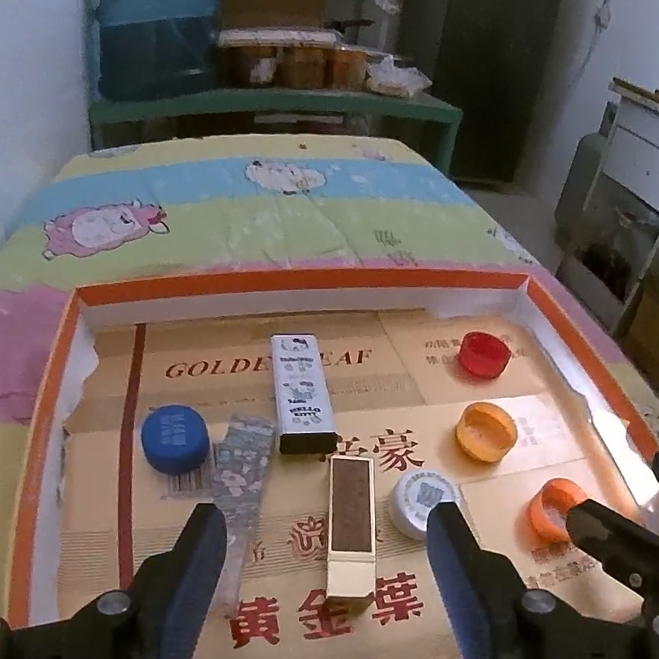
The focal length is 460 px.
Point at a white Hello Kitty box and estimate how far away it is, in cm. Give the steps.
Position in the image: (303, 392)
Endpoints: (275, 396), (328, 392)
Size in the image = √((328 − 275)² + (396 − 392)²) = 53 px
Physical size ≈ 2.4 cm
Depth = focal length × physical size ÷ size in the image = 460 × 2.4 ÷ 53 = 20.8 cm
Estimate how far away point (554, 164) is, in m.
1.836
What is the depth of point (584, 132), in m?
1.610
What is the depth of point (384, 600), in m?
0.164
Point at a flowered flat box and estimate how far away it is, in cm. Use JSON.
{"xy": [240, 470], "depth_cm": 17.1}
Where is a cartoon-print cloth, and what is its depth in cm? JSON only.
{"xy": [216, 209], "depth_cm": 37.8}
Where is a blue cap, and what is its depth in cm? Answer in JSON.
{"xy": [175, 438], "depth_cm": 18.3}
